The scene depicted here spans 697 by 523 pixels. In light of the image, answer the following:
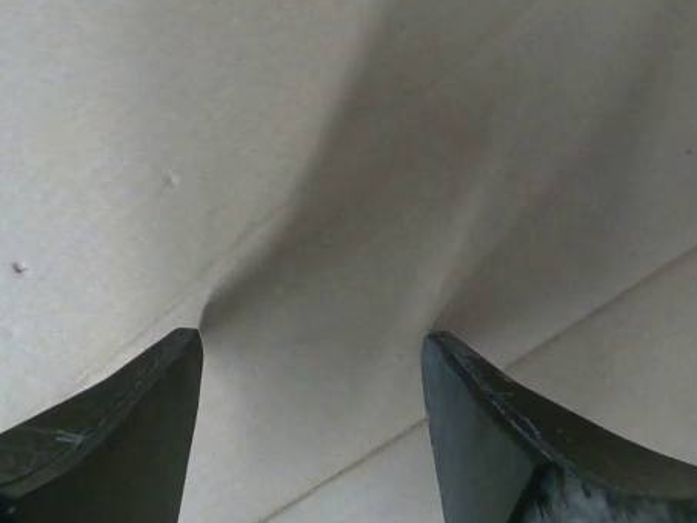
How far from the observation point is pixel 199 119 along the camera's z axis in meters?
0.138

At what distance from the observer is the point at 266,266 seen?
149mm

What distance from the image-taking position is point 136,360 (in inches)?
4.71

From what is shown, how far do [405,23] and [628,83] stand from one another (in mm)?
45

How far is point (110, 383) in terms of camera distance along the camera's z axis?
10.7 centimetres

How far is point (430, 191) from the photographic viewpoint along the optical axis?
140mm

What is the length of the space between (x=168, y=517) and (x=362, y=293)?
0.061 metres

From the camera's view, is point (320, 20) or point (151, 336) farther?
point (151, 336)

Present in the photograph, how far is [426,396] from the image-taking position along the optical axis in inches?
5.93

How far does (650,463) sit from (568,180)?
73 millimetres

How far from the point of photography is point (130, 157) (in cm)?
14.1

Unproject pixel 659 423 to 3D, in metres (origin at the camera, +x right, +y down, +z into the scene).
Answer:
(0.073, 0.038, 0.160)

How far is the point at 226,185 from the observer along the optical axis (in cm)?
14.3

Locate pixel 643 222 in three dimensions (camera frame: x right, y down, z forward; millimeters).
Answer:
(61, -8, 141)

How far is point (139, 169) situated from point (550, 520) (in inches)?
4.23

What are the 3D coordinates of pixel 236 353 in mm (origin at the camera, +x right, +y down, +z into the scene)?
(-27, 22, 156)

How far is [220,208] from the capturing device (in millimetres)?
145

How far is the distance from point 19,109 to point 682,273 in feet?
0.481

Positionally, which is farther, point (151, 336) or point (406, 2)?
point (151, 336)

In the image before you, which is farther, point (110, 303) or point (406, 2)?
point (110, 303)

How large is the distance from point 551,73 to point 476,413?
6.9cm
